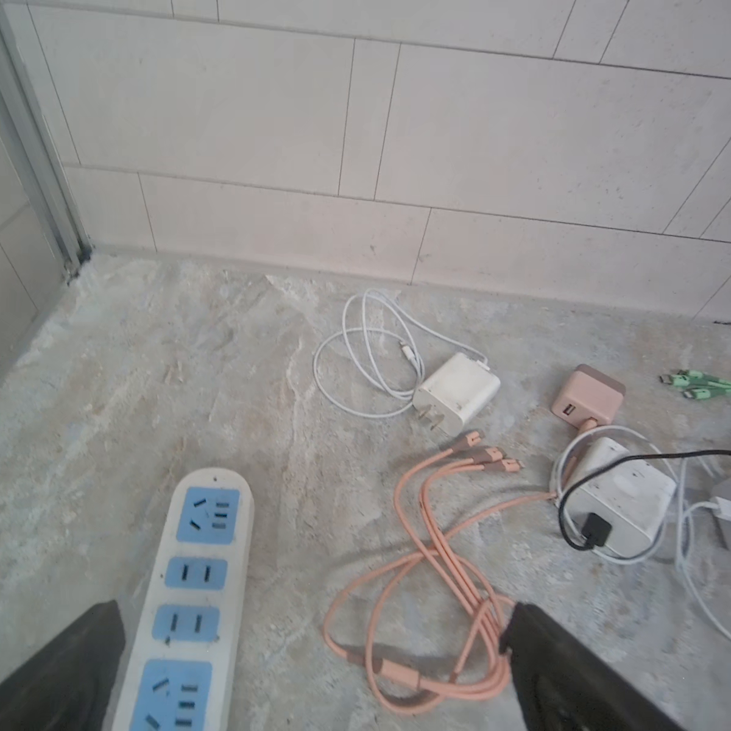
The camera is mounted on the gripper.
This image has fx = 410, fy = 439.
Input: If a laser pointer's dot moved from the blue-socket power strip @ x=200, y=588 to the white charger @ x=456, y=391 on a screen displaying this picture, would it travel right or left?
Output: Right
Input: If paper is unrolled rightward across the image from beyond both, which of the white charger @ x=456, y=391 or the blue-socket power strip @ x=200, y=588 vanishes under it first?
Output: The blue-socket power strip
